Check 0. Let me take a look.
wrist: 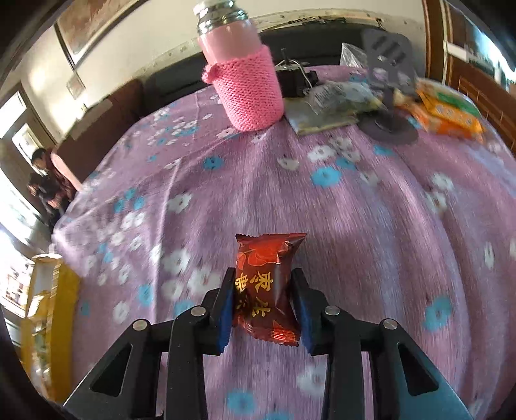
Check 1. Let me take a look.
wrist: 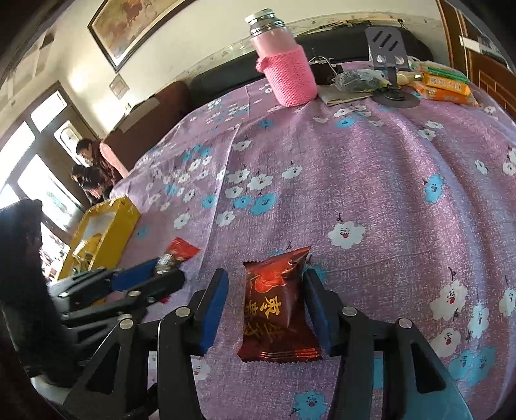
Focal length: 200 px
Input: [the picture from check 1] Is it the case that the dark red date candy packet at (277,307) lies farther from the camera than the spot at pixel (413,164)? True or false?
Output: false
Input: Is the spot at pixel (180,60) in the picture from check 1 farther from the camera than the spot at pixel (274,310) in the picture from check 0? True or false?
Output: true
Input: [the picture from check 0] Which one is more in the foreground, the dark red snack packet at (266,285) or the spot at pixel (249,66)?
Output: dark red snack packet at (266,285)
